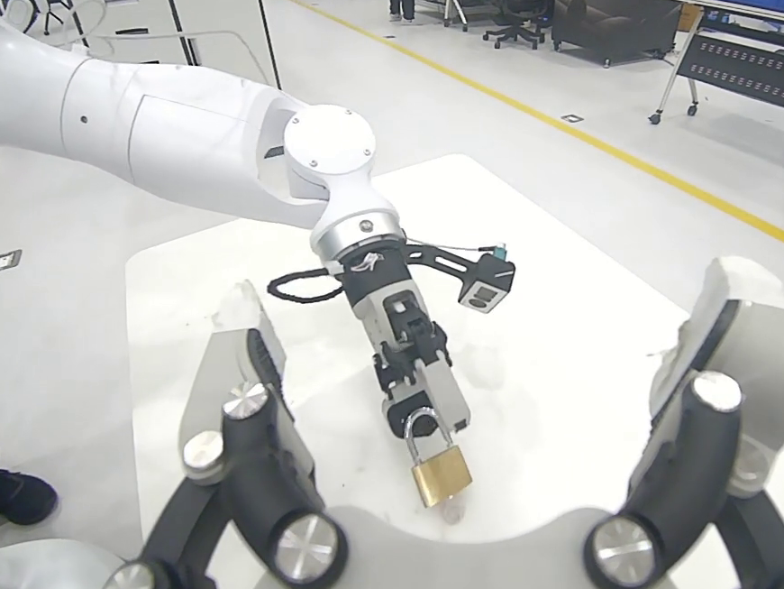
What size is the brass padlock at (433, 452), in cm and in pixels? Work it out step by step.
True size ≈ 7.0 cm
Endpoints: (417, 409), (449, 496)
Size in pixels = √((449 − 417)² + (496 − 409)²) = 93 px
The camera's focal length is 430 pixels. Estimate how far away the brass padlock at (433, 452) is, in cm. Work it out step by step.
Depth = focal length × true size ÷ size in pixels = 430 × 7.0 ÷ 93 = 32.4 cm
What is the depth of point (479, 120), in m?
3.022
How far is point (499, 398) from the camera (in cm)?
43.6
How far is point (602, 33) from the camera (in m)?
4.078
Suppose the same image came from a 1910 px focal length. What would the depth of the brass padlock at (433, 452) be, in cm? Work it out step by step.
Depth = focal length × true size ÷ size in pixels = 1910 × 7.0 ÷ 93 = 143.8 cm
